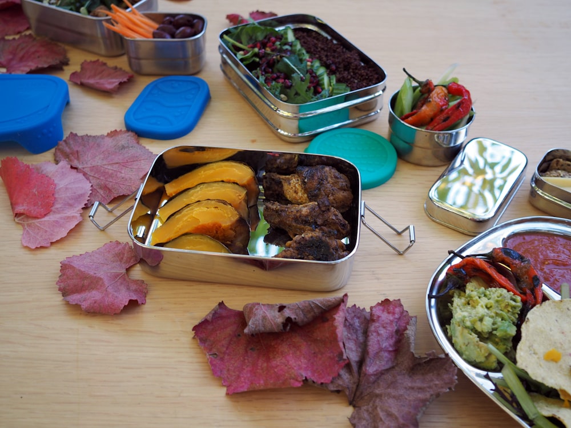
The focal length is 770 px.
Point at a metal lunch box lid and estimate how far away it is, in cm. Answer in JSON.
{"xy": [477, 186], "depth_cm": 63.5}
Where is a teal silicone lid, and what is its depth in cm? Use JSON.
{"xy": [358, 153], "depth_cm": 68.7}
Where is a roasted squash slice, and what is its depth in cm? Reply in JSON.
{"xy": [206, 224], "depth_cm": 57.5}
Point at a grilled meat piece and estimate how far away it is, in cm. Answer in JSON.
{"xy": [310, 186], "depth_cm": 60.7}
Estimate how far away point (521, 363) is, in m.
0.49
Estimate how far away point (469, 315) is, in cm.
52.0
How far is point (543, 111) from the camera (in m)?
0.76
